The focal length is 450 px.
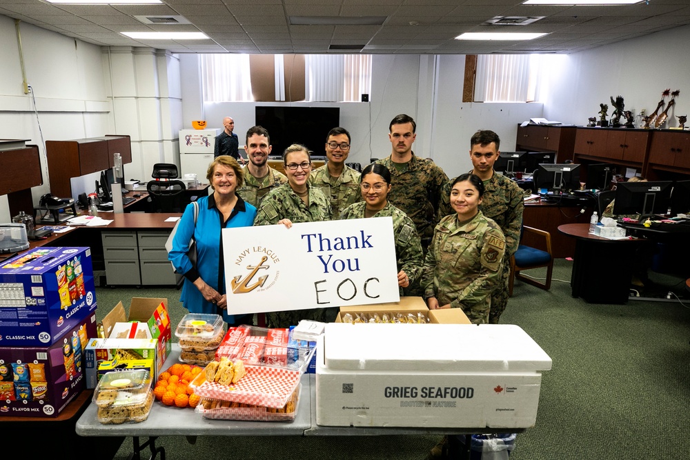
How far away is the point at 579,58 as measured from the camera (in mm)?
8500

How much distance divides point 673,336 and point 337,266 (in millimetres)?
3558

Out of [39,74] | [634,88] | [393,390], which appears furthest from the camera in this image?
[634,88]

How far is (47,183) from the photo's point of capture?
5.78 metres

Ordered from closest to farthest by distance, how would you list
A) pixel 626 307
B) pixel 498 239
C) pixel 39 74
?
pixel 498 239 < pixel 626 307 < pixel 39 74

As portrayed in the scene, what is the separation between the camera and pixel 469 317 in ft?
7.93

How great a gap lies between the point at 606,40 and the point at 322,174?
21.0 ft

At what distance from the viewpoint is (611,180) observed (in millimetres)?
6527

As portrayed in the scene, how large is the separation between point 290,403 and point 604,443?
208 centimetres

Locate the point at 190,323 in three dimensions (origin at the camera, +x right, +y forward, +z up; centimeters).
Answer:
(-69, 199, -42)

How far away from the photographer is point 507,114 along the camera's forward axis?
32.3ft

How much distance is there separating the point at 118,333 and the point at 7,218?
13.8 feet

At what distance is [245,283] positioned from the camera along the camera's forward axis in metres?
2.21

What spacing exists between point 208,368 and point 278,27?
5.43 metres

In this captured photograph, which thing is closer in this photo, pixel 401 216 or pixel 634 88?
pixel 401 216

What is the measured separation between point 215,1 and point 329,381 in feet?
14.6

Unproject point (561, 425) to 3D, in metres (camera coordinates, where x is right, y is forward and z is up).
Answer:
(1.34, 2.77, -1.21)

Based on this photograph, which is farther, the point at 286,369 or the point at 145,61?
the point at 145,61

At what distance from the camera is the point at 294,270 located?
7.29 ft

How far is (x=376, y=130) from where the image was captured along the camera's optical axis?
9.77 meters

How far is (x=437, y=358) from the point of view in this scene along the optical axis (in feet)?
4.95

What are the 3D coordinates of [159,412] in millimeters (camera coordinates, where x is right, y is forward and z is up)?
(-679, 1637, -668)

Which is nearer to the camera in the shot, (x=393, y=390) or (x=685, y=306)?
(x=393, y=390)
